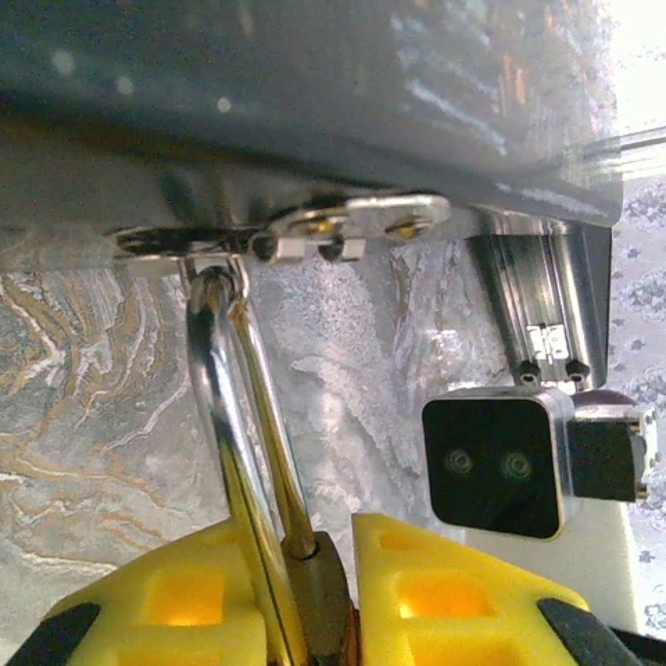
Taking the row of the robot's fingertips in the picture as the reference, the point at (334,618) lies below it.
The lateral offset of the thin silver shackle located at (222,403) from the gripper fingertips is 1.2 centimetres left.
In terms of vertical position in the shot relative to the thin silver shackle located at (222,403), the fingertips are further down.
